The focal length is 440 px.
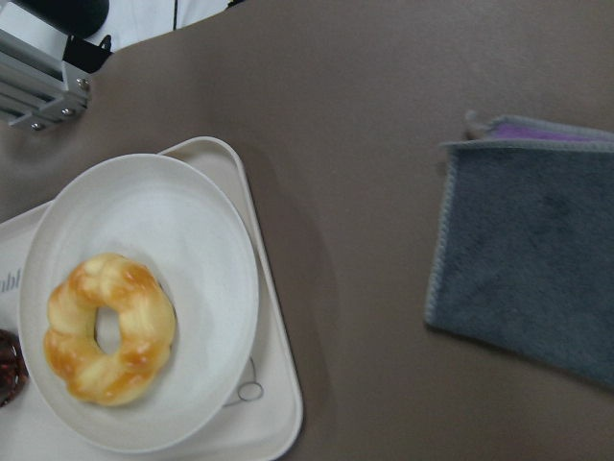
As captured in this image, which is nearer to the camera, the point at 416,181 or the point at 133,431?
the point at 416,181

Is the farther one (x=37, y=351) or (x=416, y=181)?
(x=37, y=351)

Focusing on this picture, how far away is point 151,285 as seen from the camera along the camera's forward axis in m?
0.30

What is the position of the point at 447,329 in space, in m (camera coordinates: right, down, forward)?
(0.080, 0.058, 0.255)

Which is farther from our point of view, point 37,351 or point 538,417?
point 37,351

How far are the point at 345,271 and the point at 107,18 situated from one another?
1.405 ft

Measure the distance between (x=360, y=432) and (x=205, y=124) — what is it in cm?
23.5

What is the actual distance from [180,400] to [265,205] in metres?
0.14

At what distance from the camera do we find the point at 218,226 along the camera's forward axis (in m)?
0.30

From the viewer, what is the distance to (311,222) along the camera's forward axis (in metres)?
0.29

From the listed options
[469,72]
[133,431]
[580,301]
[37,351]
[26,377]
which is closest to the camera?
[580,301]

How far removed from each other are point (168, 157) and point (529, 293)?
244 mm

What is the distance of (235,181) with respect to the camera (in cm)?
31.2

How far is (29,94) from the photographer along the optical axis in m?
0.33

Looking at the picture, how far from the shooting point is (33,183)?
0.38m

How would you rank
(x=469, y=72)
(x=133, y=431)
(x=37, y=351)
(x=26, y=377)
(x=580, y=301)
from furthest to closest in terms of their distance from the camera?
(x=26, y=377), (x=37, y=351), (x=133, y=431), (x=469, y=72), (x=580, y=301)

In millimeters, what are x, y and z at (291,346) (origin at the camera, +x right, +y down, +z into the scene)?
(-11, 76, 288)

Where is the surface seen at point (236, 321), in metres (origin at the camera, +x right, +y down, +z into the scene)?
(-0.047, 0.060, 0.291)

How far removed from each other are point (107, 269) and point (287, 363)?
13.7cm

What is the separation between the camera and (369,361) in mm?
272

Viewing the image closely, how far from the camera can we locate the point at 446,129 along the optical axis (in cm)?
27.1

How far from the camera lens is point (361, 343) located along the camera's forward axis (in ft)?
0.90

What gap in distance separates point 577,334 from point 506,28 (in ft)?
0.59
